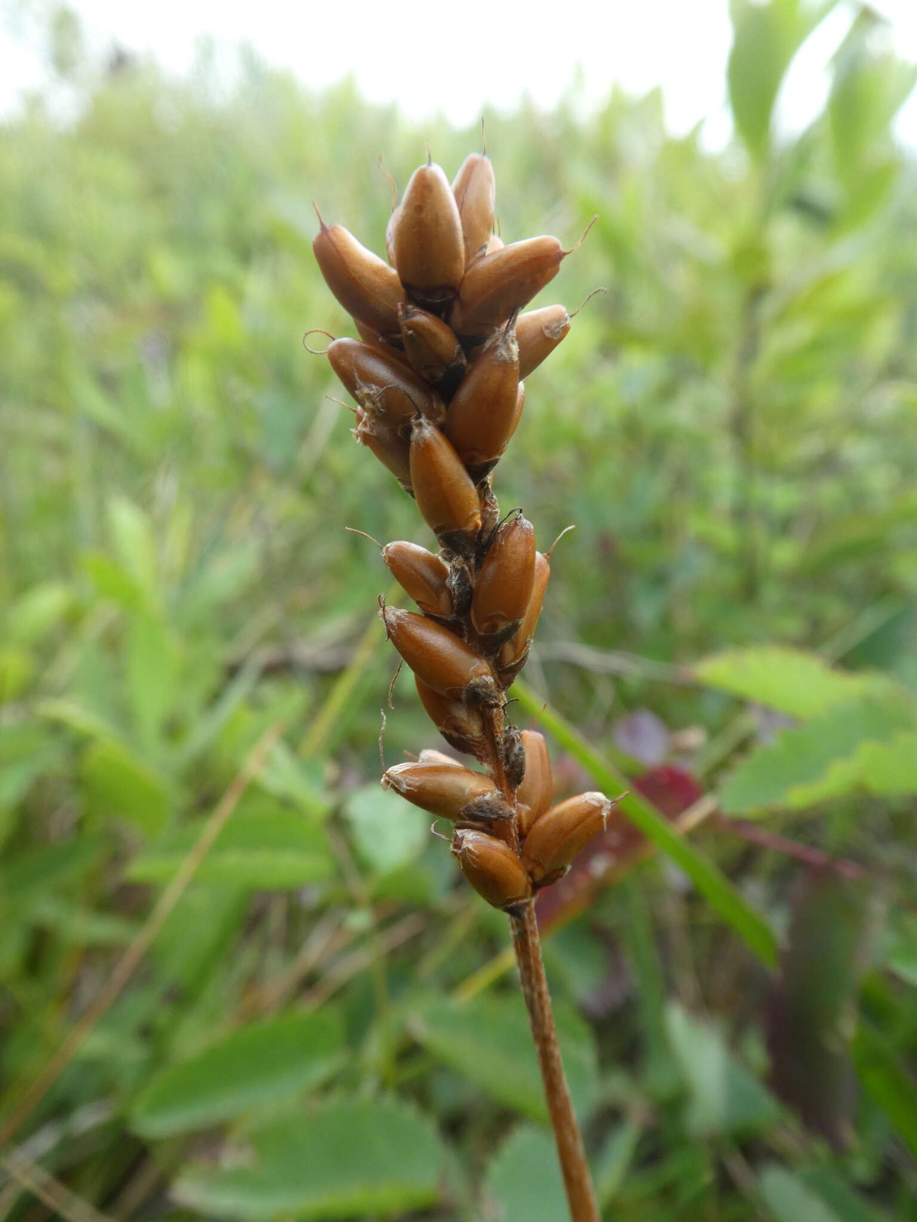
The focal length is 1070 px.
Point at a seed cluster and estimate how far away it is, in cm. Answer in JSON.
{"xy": [448, 465], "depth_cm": 6.6}
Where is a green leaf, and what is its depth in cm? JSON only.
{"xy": [659, 830], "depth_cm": 10.3}
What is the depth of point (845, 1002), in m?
0.12
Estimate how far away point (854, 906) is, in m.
0.12
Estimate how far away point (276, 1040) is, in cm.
13.1
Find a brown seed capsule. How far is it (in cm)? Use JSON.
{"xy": [486, 403], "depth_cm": 6.7}
